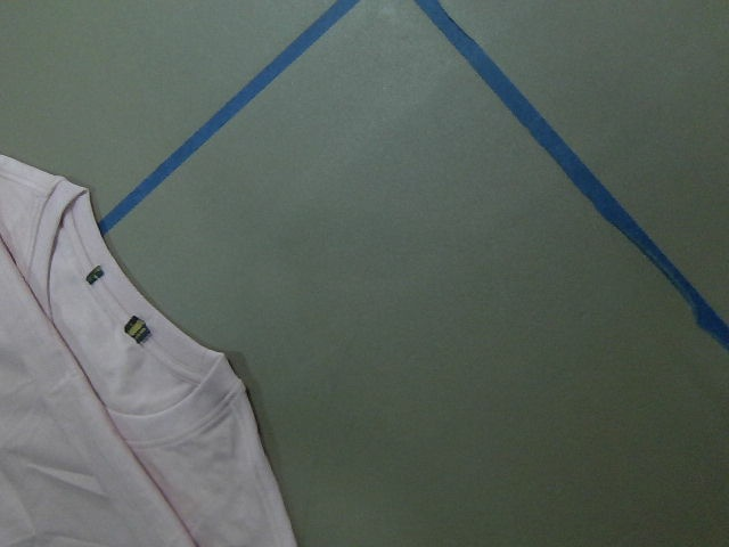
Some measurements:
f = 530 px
Depth estimate for pixel (x=121, y=383), please.
About 33.4 cm.
Depth estimate for pixel (x=177, y=480), please.
About 31.7 cm.
Depth estimate for pixel (x=672, y=73), please.
About 26.1 cm.
Depth estimate for pixel (x=418, y=56), please.
About 29.9 cm.
